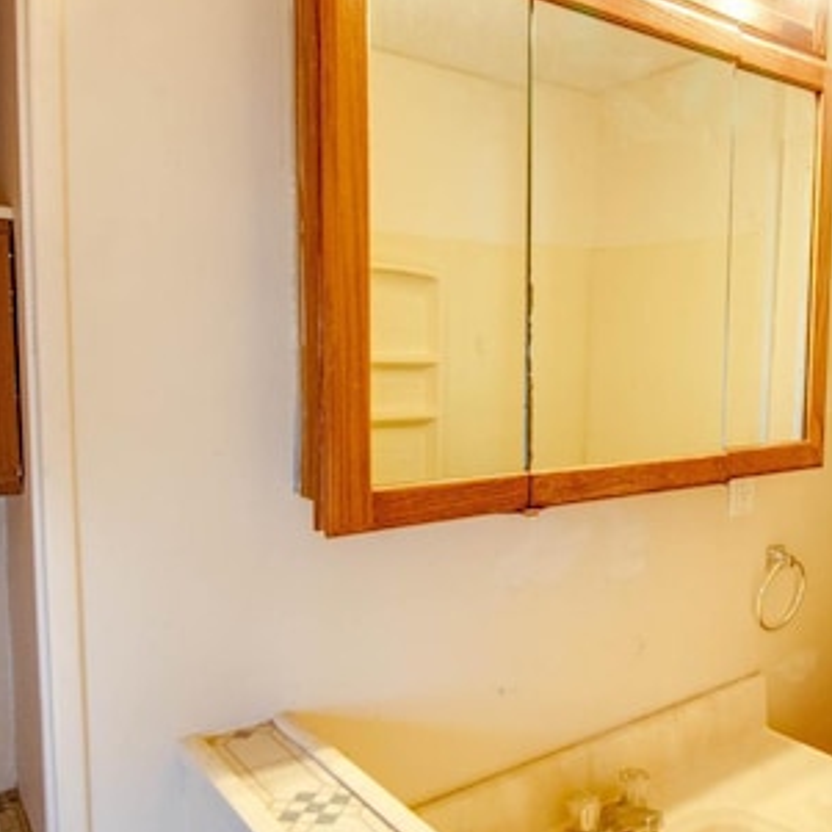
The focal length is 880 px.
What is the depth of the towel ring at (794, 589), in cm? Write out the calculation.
Opposite edges: (786, 546), (765, 632)
Real span ~ 16.7 cm
Apparent span = sqrt((786 - 765)**2 + (632 - 546)**2) = 89 px
Distance from the camera = focal length * real span / apparent span = 880 * 16.7 / 89 = 165.1 cm
